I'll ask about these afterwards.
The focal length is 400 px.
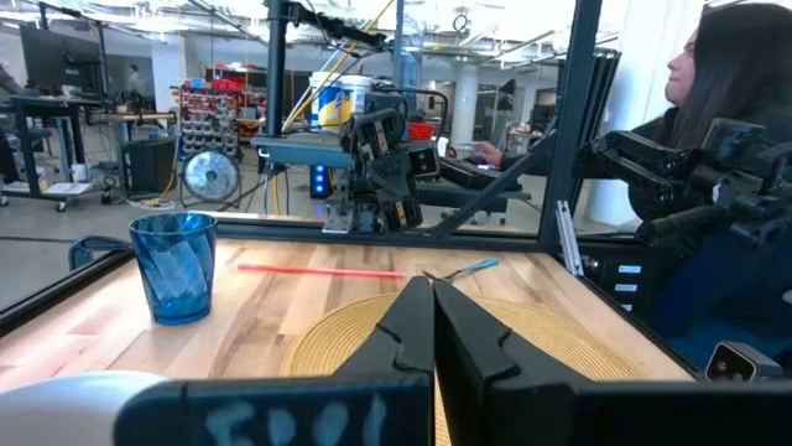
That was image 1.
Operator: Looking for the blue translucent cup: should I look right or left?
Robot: left
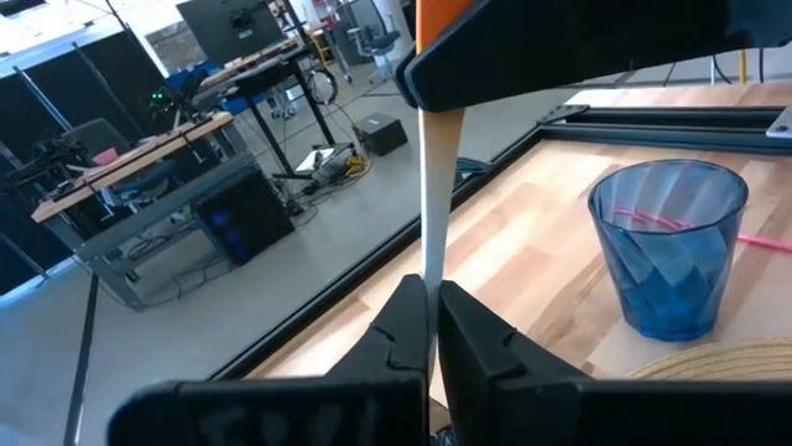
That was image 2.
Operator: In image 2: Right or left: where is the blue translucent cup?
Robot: right
